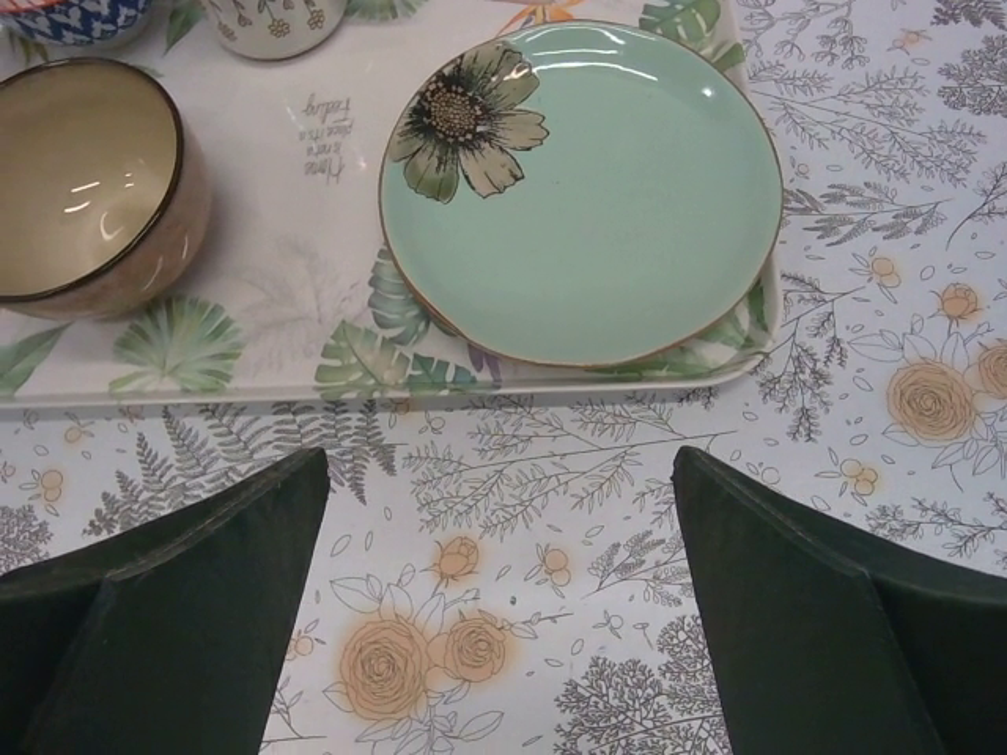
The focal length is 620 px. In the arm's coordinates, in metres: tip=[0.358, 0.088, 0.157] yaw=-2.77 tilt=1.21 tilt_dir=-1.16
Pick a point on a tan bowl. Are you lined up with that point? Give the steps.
Tan bowl: at (103, 165)
Where the gripper would land, going straight down: (529, 530)
Gap right in the picture ≈ -0.224 m
Gap up in the picture ≈ 0.184 m
Picture right, in the arm's axes = (cos(yaw), sin(yaw)) = (cos(-2.77), sin(-2.77)) = (-0.932, -0.363)
Picture up, in the arm's axes = (-sin(yaw), cos(yaw)) = (0.363, -0.932)
Move = gap right * picture right + gap up * picture up = -0.224 * (-0.932, -0.363) + 0.184 * (0.363, -0.932) = (0.276, -0.090) m
New position = tip + move = (0.358, 0.088) + (0.276, -0.090) = (0.634, -0.002) m
Length of the move = sqrt(0.276^2 + (-0.090)^2) = 0.290 m
Lined up (within 0.02 m)? 0.290 >= 0.02, so no
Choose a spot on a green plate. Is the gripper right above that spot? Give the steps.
Green plate: at (582, 187)
Where the gripper would land, going straight down: (529, 530)
Gap right in the picture ≈ 0.030 m
Gap up in the picture ≈ 0.171 m
Picture right, in the arm's axes = (cos(yaw), sin(yaw)) = (cos(-2.77), sin(-2.77)) = (-0.932, -0.363)
Picture up, in the arm's axes = (-sin(yaw), cos(yaw)) = (0.363, -0.932)
Move = gap right * picture right + gap up * picture up = 0.030 * (-0.932, -0.363) + 0.171 * (0.363, -0.932) = (0.034, -0.170) m
New position = tip + move = (0.358, 0.088) + (0.034, -0.170) = (0.392, -0.082) m
Length of the move = sqrt(0.034^2 + (-0.170)^2) = 0.173 m
Lined up (within 0.02 m)? 0.173 >= 0.02, so no
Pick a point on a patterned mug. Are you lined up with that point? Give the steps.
Patterned mug: at (263, 30)
Where the gripper would land, going straight down: (529, 530)
Gap right in the picture ≈ -0.147 m
Gap up in the picture ≈ 0.272 m
Picture right, in the arm's axes = (cos(yaw), sin(yaw)) = (cos(-2.77), sin(-2.77)) = (-0.932, -0.363)
Picture up, in the arm's axes = (-sin(yaw), cos(yaw)) = (0.363, -0.932)
Move = gap right * picture right + gap up * picture up = -0.147 * (-0.932, -0.363) + 0.272 * (0.363, -0.932) = (0.236, -0.200) m
New position = tip + move = (0.358, 0.088) + (0.236, -0.200) = (0.594, -0.112) m
Length of the move = sqrt(0.236^2 + (-0.200)^2) = 0.309 m
Lined up (within 0.02 m)? 0.309 >= 0.02, so no
